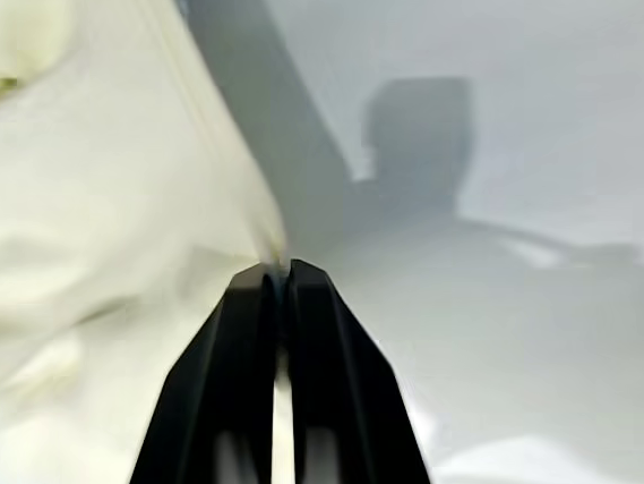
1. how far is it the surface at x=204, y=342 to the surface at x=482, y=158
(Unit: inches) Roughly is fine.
Approx. 4 in
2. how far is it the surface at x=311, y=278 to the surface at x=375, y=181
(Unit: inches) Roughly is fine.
Approx. 2 in
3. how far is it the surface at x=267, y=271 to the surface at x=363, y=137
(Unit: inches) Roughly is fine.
Approx. 3 in
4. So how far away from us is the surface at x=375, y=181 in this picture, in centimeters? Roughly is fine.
Approx. 13 cm
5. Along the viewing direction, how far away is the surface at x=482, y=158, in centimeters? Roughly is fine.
Approx. 12 cm
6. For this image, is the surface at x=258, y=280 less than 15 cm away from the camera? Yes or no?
Yes
